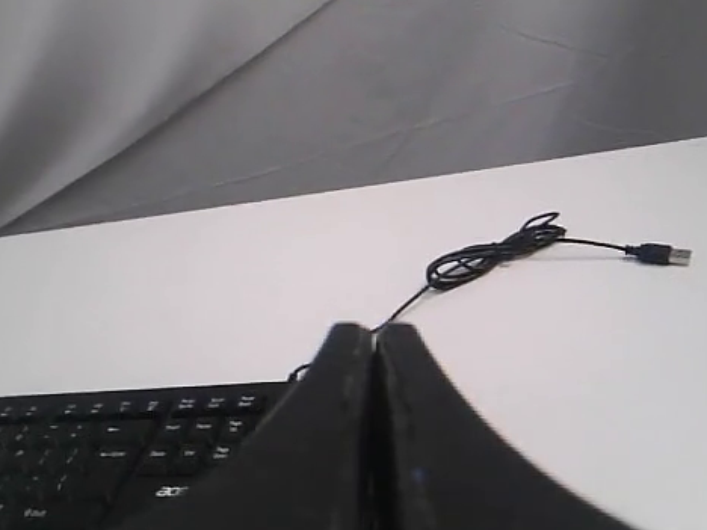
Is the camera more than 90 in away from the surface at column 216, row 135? Nope
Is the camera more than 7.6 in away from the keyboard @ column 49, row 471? Yep
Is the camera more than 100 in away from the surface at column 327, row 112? Nope
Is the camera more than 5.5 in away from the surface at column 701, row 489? Yep
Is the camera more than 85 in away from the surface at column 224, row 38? Nope
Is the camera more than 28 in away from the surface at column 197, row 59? Yep
